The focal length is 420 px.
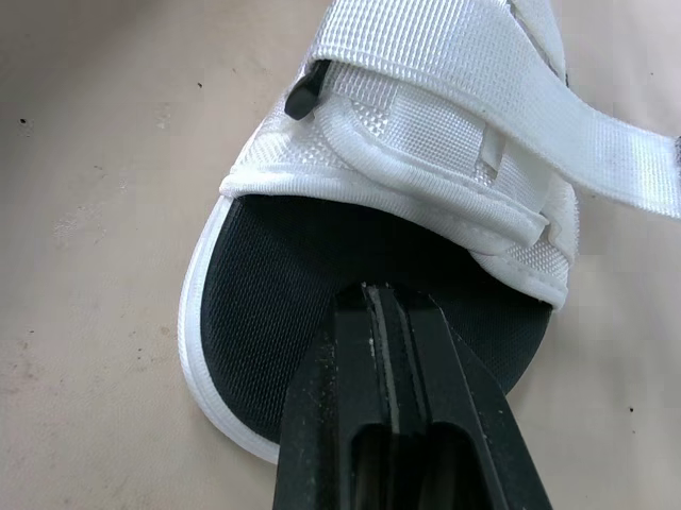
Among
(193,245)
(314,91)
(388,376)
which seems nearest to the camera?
(388,376)

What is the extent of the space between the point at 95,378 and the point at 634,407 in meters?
0.17

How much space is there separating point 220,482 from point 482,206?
80mm

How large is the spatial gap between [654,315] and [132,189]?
199 mm

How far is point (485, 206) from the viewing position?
88 mm

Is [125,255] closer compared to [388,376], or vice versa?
[388,376]

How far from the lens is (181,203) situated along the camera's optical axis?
4.19 inches

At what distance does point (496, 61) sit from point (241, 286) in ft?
0.23

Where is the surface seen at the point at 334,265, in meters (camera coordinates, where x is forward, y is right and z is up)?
(0.098, -0.002, -0.002)

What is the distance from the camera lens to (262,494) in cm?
8.7

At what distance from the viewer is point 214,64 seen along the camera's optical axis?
128mm

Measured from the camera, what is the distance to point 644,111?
24.6 cm

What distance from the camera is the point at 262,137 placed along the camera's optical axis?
9.3 cm

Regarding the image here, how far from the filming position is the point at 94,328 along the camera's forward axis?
0.09 meters

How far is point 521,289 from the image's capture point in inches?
4.29

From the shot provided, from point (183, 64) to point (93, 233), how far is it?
0.199 ft

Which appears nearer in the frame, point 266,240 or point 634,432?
point 266,240

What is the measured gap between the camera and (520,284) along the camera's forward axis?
0.352ft

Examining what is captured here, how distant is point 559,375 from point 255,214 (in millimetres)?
109

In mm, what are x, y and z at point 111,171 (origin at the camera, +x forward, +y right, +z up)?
(103, -58, 21)

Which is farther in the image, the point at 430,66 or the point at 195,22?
the point at 195,22

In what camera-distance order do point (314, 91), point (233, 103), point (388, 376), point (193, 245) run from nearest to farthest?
point (388, 376), point (314, 91), point (193, 245), point (233, 103)

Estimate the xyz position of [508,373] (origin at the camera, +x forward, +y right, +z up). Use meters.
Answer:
(0.112, 0.045, -0.032)
